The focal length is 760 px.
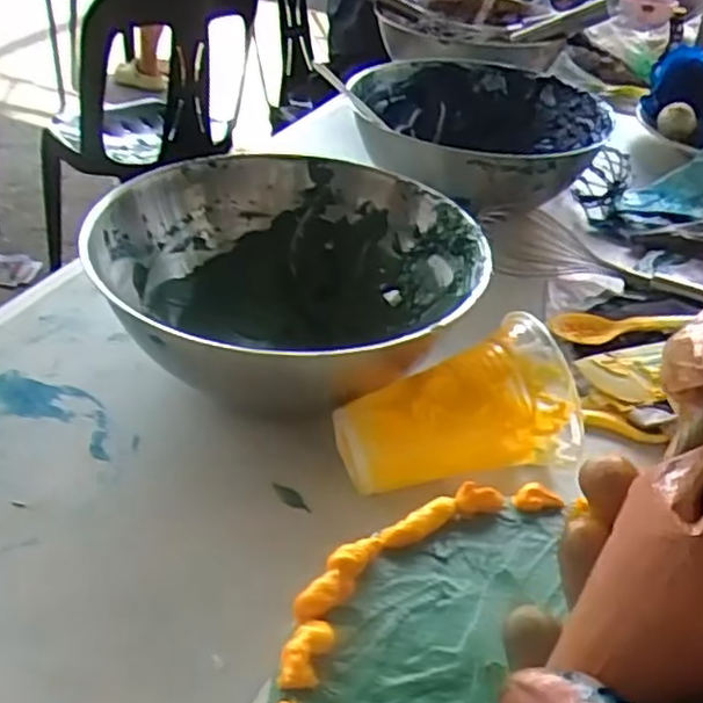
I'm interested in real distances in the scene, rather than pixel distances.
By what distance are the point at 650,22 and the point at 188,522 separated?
1171 millimetres

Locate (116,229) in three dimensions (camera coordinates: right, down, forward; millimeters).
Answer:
(-152, -79, 489)

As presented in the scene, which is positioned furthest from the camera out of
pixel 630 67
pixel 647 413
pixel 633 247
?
pixel 630 67

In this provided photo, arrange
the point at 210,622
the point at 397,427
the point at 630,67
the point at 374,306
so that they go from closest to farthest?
1. the point at 210,622
2. the point at 397,427
3. the point at 374,306
4. the point at 630,67

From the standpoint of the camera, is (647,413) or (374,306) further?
(374,306)

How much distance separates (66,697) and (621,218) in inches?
23.89

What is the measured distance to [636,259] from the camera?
2.217 ft

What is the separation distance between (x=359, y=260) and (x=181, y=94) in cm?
133.7

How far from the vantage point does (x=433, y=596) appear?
27.5cm

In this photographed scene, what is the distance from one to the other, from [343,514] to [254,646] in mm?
89

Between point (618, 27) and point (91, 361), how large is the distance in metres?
1.01

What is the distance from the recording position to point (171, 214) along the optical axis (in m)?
0.54

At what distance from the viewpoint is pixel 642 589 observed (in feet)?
0.57

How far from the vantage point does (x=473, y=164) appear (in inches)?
24.25

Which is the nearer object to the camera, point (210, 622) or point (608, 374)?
point (210, 622)

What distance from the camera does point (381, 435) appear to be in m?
0.40

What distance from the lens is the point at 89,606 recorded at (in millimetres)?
364

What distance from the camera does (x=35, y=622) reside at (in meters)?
0.35

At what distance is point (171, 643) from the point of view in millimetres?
349

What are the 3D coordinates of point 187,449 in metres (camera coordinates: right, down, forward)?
(-0.098, 0.058, 0.451)

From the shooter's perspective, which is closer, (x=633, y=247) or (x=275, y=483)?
(x=275, y=483)

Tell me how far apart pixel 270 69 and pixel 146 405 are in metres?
1.82

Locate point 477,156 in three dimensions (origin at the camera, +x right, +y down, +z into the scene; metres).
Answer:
(0.102, -0.158, 0.611)
